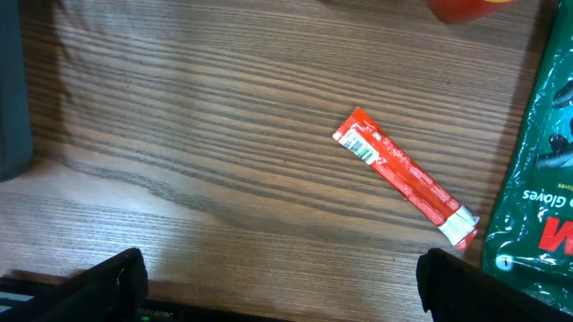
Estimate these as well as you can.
If the green pouch is struck on the side facing toward the slim red stick sachet seen at (361, 135), which way does it get knocked from the camera's view, right or left? right
Suppose the image is rotated so its right edge becomes the top edge. Would the slim red stick sachet seen at (361, 135) be below or above the green pouch? below
Would the green pouch have a smaller row number than the slim red stick sachet seen at (361, 135) in an image array where row 0 is the top? no
Working up from the photo's lower edge, would the green pouch be met sooner than the slim red stick sachet seen at (361, 135)? yes
